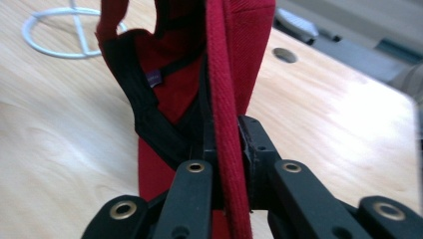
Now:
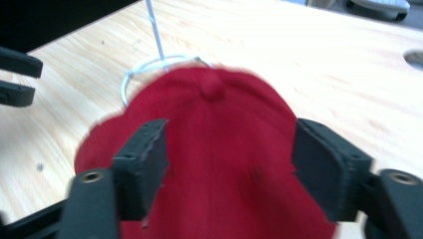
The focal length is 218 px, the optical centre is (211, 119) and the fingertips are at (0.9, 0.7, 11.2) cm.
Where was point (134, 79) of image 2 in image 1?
[43, 22]
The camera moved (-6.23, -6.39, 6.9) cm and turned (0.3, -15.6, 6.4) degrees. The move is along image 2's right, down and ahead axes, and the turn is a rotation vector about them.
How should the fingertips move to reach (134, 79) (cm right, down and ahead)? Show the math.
In image 1: (43, 22)
Lens distortion: small
Without the rotation = (43, 22) rotated by (-0.3, 15.6, -6.4) degrees = (115, 51)
Shift in y = 51 − 79 = -28 px
Pixels from centre = 51 − 119 = -68 px
Depth = (focal length × move down − pixels from centre × move ahead) / shift = (218 × (-6.39) − (-68) × 6.9) / (-28) = (-1393.02 − (-469.2)) / (-28) = -923.82 / (-28) = 33.0 cm
Right of the camera = (x − centre x) × depth / focal length = (134 − 211) × 33.0 / 218 = -11.7 cm
Down from the camera = (y − centre y) × depth / focal length = (79 − 119) × 33.0 / 218 = -6.1 cm
From the fingertips = (right, down, depth) − fingertips = (-11.7, -6.1, 33.0) − (0.9, 0.7, 11.2) = (-12.6, -6.8, 21.8) cm
Is that point where the fingertips would close? no
